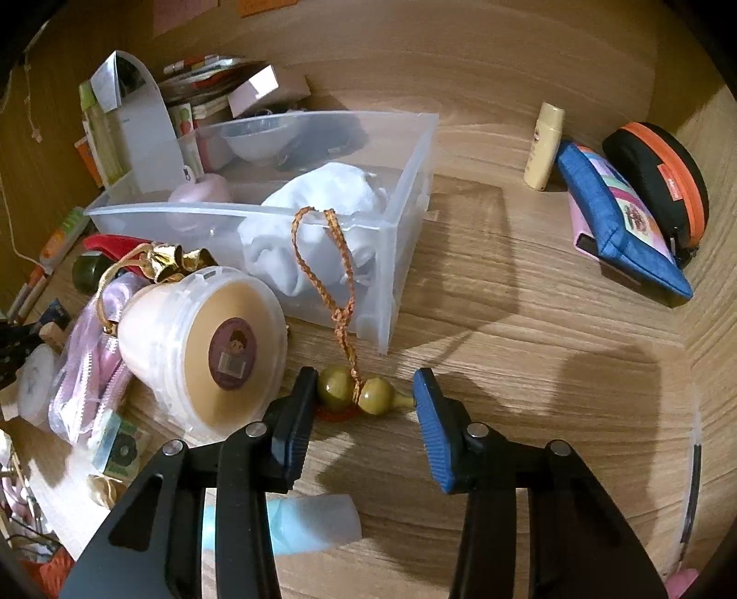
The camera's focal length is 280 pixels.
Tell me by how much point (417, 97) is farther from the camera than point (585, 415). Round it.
6 in
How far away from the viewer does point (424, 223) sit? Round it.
8 in
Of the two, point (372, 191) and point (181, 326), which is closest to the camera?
point (181, 326)
